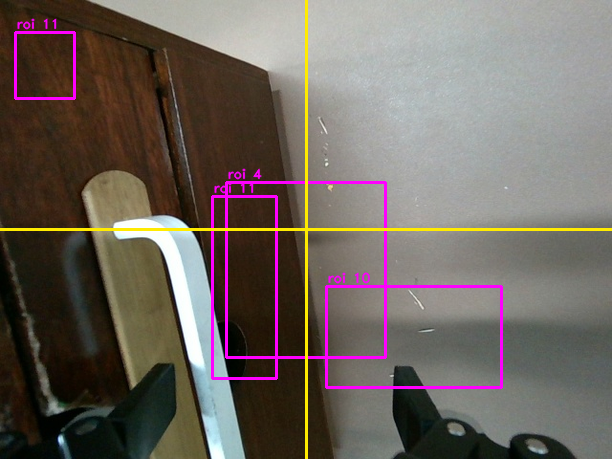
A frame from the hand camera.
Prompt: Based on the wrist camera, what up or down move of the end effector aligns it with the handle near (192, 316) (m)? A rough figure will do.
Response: Approximately 0.03 m up.

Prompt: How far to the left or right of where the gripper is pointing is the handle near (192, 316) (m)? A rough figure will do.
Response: Something like 0.03 m left.

